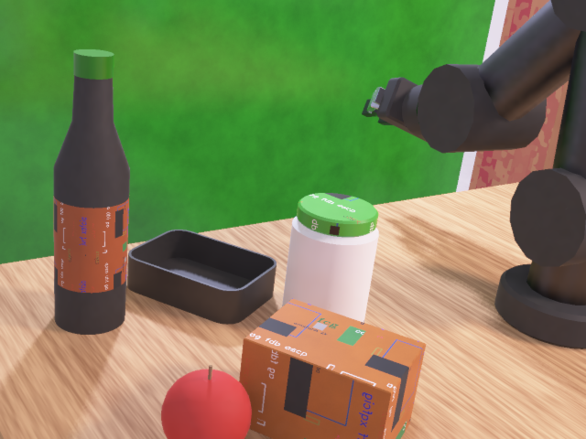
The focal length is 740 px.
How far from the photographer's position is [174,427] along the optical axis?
18.78 inches

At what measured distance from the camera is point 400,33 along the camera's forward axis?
54.28 inches

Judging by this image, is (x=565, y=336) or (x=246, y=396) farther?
(x=565, y=336)

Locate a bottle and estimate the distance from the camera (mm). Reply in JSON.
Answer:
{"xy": [91, 206], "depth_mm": 584}

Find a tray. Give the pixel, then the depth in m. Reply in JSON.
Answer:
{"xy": [203, 267], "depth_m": 0.764}

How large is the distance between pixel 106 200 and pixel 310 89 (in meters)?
0.769

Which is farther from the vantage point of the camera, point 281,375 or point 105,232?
point 105,232

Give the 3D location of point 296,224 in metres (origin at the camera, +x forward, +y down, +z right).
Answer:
(0.652, 0.004, 0.003)

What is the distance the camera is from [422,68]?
4.740ft

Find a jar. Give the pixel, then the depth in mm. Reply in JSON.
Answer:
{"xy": [332, 253], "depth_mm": 630}

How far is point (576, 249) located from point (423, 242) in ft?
0.855

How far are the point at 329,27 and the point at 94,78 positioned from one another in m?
0.780

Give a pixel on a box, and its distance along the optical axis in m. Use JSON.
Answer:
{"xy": [329, 376], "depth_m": 0.489}

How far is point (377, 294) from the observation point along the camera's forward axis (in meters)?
0.757

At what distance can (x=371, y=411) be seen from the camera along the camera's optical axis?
482 millimetres

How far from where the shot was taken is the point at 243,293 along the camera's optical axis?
26.17 inches

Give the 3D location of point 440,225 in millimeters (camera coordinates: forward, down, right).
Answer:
(963, 8, 191)

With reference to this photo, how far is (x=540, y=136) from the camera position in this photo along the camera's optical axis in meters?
2.214

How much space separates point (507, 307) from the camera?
0.725 m

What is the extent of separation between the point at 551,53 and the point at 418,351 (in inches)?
12.97

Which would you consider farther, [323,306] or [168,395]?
[323,306]
